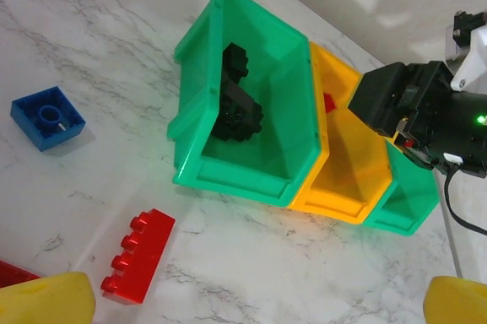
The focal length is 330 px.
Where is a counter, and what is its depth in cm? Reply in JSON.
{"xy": [324, 266], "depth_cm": 37.9}
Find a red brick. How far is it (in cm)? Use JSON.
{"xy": [139, 254], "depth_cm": 22.3}
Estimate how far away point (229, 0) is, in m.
0.30
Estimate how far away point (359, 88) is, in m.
0.31
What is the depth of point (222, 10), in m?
0.28
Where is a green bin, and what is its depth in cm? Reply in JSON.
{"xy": [197, 148], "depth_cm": 25.0}
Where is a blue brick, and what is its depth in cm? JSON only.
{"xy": [47, 116], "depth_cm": 22.7}
